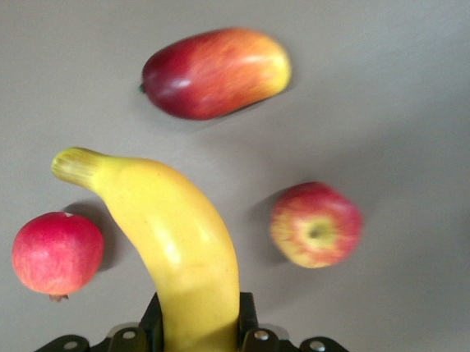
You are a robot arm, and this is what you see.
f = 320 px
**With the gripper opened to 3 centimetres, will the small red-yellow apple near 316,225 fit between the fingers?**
No.

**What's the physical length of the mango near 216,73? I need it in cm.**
12.3

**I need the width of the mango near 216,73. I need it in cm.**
6.5

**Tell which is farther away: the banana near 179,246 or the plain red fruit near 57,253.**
plain red fruit

